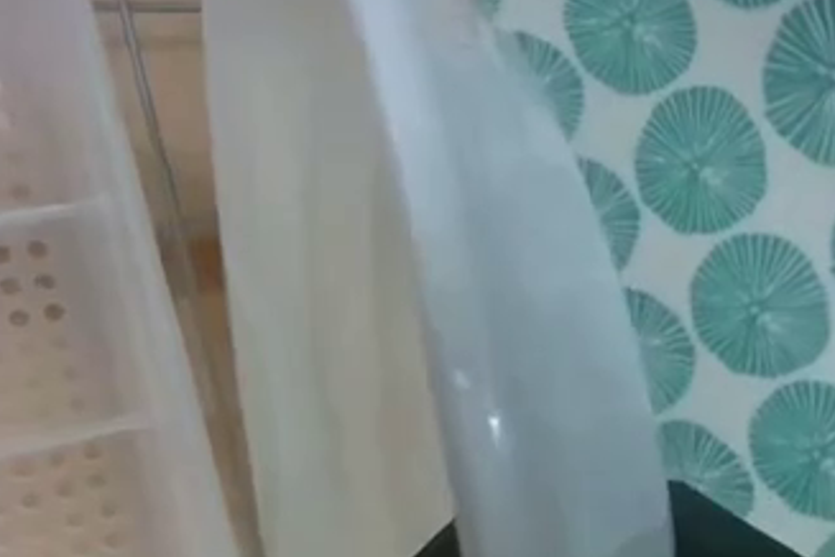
### Before grasping the teal-patterned plate at 810,251, does the gripper need to go left? Format: JSON
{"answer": false}

### How far forward must the end effector still travel before its fingertips draw even with the teal-patterned plate at 810,251? Give it in mm. Format: JSON
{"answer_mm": 77}

### In the camera's picture, would you move the gripper up or down to point at the teal-patterned plate at 810,251? Format: JSON
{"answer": "up"}

